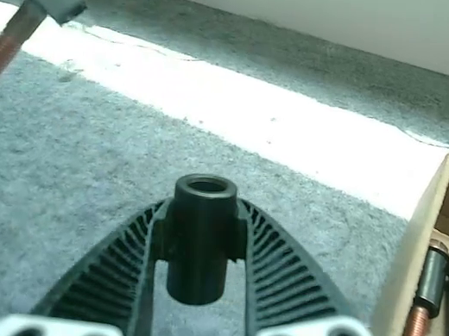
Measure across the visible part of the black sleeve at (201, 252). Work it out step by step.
Physical size ≈ 4.1 cm
Edge pixels: (201, 174), (201, 305)
Size in pixels = 305 − 174 = 131 px
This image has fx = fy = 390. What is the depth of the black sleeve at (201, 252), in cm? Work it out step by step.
Distance from the camera = focal length × physical size ÷ size in pixels = 390 × 4.1 ÷ 131 = 12.2 cm
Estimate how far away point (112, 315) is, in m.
0.08
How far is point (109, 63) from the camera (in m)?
0.38
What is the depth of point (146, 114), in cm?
32.8
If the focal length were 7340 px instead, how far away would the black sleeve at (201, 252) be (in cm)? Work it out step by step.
Distance from the camera = focal length × physical size ÷ size in pixels = 7340 × 4.1 ÷ 131 = 229.7 cm
